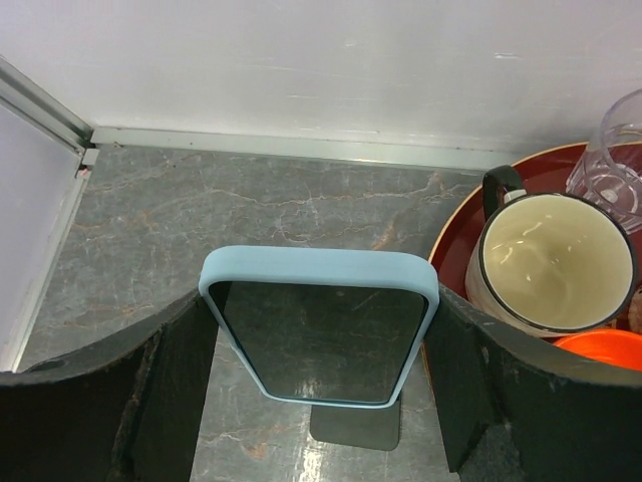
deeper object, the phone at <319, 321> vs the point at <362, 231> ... The point at <362, 231>.
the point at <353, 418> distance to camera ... 12.2 inches.
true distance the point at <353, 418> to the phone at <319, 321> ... 8.2 inches.
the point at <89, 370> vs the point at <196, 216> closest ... The point at <89, 370>.
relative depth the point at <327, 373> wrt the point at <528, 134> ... -6.5 inches.
